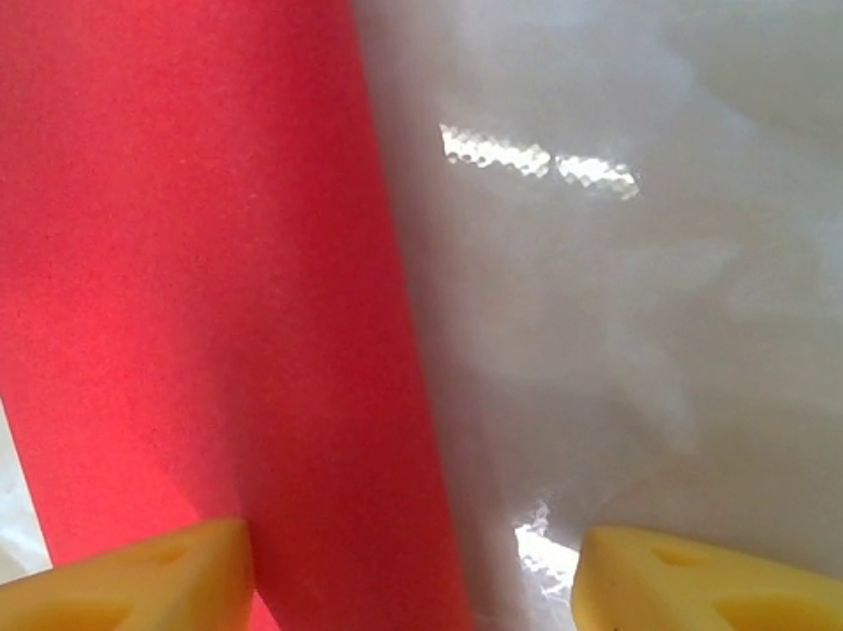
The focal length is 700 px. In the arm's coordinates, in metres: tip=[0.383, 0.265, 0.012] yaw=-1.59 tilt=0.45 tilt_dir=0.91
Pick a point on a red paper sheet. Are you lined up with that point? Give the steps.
Red paper sheet: at (134, 83)
Where the gripper would land: (425, 551)
Gap right in the image ≈ -0.038 m
Gap up in the image ≈ 0.061 m
Image right, in the arm's axes = (cos(yaw), sin(yaw)) = (cos(-1.59), sin(-1.59)) = (-0.019, -1.000)
Image up, in the arm's axes = (-sin(yaw), cos(yaw)) = (1.000, -0.019)
Move = gap right × image right + gap up × image up = -0.038 × (-0.019, -1.000) + 0.061 × (1.000, -0.019) = (0.062, 0.037) m
New position = tip + move = (0.383, 0.265) + (0.062, 0.037) = (0.445, 0.302) m
Length of the move = √(0.062² + 0.037²) = 0.072 m
Lined up (within 0.02 m)? 0.072 ≥ 0.02, so no
